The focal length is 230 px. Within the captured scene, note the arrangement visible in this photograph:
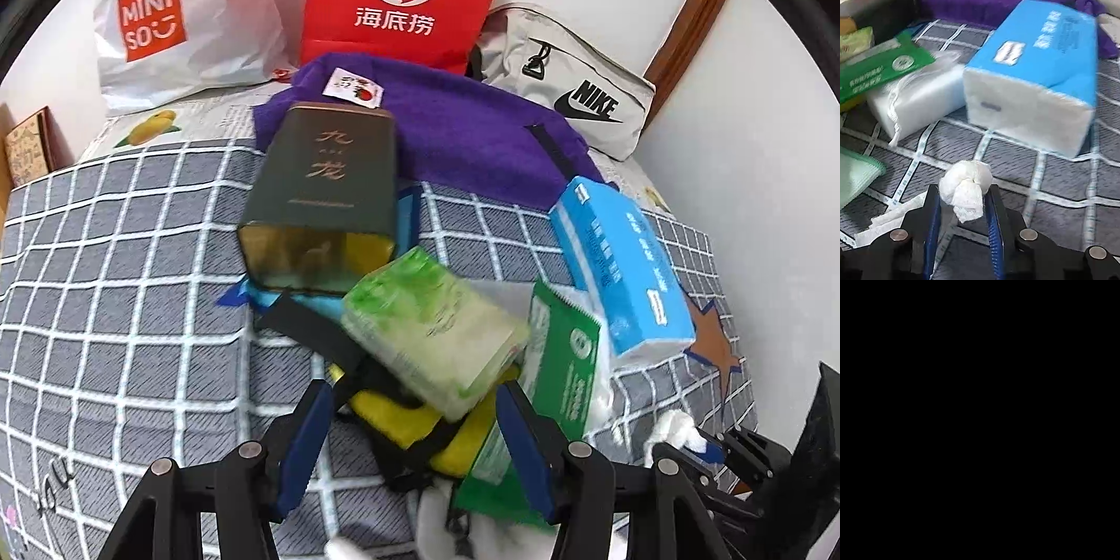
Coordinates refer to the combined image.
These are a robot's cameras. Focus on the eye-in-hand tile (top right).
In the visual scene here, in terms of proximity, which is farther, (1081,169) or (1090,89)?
(1081,169)

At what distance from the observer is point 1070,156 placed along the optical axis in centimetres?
15.9

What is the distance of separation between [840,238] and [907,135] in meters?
0.09

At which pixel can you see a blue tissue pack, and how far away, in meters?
(1037, 73), 0.134 meters

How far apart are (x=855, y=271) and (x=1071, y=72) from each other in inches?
6.04

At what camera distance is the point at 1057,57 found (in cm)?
14.2

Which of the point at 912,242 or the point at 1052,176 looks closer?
the point at 912,242

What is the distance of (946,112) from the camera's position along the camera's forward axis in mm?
182

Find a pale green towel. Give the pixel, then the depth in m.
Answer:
(847, 177), 0.135 m

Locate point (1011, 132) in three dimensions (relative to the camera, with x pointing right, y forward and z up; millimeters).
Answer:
(23, 169, 6)

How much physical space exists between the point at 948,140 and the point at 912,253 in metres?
0.11

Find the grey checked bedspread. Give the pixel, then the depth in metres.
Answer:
(1089, 177), 0.147 metres

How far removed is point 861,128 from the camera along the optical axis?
0.588 feet

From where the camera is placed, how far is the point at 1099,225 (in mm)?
118

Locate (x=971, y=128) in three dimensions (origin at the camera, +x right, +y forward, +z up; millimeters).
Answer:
(-6, 177, 9)

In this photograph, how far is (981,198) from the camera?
4.09 inches

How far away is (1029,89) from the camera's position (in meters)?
0.13

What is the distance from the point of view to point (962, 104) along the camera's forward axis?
0.19 m

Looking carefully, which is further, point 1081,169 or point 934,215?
point 1081,169
